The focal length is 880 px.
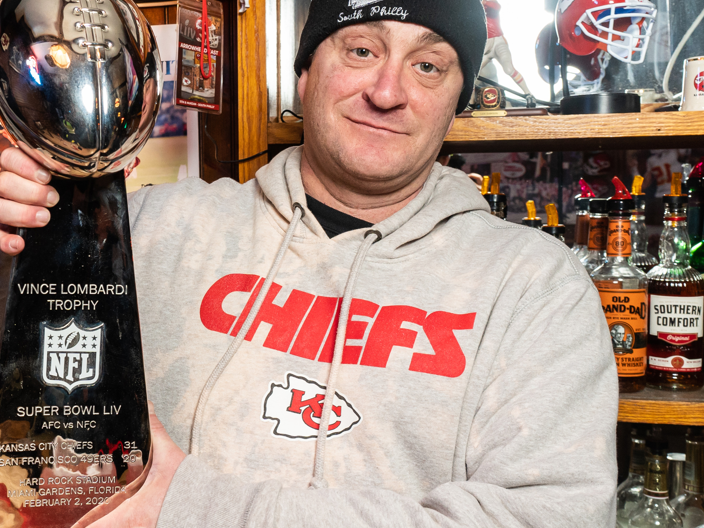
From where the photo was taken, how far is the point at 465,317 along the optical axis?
1.08 metres

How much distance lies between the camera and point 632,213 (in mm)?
1570

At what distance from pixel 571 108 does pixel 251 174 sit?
520mm

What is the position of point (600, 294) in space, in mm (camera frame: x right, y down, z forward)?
(377, 46, 1511)

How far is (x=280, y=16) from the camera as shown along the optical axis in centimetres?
175

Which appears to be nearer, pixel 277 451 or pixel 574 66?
pixel 277 451

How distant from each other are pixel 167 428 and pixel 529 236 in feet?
1.69

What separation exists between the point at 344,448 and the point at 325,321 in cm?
15

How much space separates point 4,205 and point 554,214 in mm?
1020

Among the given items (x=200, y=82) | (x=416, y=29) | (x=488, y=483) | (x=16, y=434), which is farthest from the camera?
(x=200, y=82)

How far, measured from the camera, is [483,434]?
1013 millimetres

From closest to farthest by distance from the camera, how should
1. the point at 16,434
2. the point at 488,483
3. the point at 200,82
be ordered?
the point at 16,434 → the point at 488,483 → the point at 200,82

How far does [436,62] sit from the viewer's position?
119 cm

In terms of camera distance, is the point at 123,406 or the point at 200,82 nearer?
the point at 123,406

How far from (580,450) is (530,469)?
0.21ft

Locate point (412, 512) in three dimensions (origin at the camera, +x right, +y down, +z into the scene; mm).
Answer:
(53, 243, 902)

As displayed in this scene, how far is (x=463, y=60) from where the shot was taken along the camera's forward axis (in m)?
1.21

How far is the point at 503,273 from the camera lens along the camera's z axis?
1112 mm

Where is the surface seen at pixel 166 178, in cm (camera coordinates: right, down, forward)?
(-39, -18, 180)

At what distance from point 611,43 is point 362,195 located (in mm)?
577

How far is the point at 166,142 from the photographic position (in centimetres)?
180

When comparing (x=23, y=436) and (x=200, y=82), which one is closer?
(x=23, y=436)

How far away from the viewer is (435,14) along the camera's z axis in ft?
3.79
